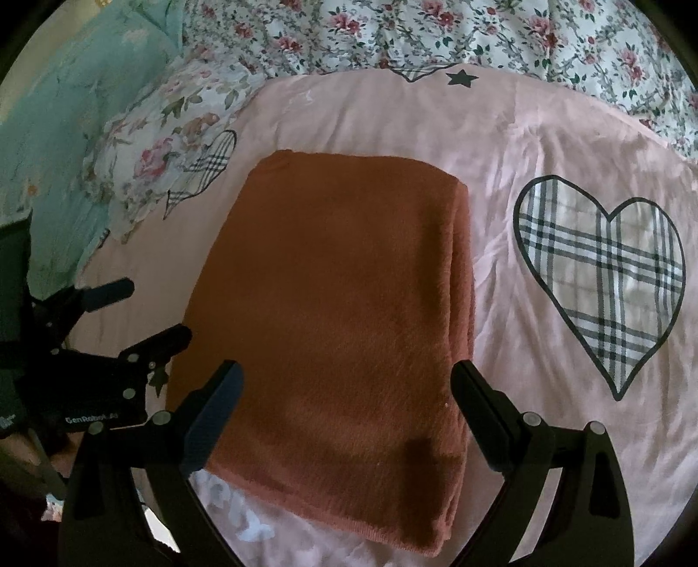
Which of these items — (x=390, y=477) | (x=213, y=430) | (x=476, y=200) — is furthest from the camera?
(x=476, y=200)

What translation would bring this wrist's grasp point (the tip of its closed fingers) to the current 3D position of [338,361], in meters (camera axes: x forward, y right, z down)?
(0.026, -0.006, 0.008)

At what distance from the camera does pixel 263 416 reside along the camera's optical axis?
0.503 ft

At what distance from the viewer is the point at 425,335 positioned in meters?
0.146

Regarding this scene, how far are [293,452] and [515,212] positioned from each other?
0.258 meters

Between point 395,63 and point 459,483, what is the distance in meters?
0.498

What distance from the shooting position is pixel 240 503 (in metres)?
0.154

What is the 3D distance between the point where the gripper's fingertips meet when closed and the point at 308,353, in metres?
0.042

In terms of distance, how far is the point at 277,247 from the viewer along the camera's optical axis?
0.204 m

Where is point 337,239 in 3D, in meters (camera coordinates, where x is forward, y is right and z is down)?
(0.189, -0.006, -0.034)

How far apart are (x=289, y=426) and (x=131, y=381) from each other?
9.7 cm

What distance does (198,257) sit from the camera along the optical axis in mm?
297

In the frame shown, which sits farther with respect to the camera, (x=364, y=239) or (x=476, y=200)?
(x=476, y=200)

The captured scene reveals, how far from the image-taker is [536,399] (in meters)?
0.134

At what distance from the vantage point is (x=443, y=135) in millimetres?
235

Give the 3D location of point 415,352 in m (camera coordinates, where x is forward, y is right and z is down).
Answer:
(0.144, 0.039, 0.036)

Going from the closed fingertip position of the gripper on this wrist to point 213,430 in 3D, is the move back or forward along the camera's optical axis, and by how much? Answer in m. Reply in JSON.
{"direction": "back", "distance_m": 0.053}

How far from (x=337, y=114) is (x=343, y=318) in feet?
0.923

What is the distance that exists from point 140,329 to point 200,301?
0.566 ft

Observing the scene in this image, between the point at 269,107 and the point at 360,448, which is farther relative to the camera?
the point at 269,107

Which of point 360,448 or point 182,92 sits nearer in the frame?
point 360,448

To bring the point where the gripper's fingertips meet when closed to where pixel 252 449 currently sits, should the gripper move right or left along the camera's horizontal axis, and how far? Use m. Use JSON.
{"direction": "left", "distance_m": 0.063}

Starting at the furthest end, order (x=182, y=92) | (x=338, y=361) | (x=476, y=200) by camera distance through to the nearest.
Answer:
1. (x=182, y=92)
2. (x=476, y=200)
3. (x=338, y=361)

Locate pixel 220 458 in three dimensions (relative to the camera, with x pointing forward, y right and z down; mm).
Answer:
(151, -92, 125)

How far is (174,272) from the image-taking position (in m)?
0.302

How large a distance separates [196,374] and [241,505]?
0.118 m

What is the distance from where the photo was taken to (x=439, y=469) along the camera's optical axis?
0.368 ft
